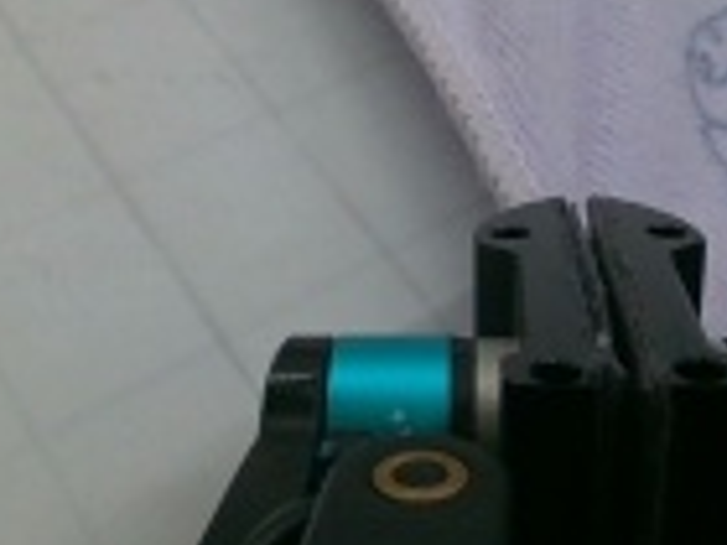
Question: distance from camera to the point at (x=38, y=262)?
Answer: 12.3 cm.

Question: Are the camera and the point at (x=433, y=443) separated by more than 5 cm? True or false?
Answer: True.

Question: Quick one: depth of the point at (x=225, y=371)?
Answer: 11.7 cm.

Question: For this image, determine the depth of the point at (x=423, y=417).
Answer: 8.4 cm.

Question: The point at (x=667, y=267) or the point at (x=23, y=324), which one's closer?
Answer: The point at (x=667, y=267).

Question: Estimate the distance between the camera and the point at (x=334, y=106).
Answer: 13.7 cm.

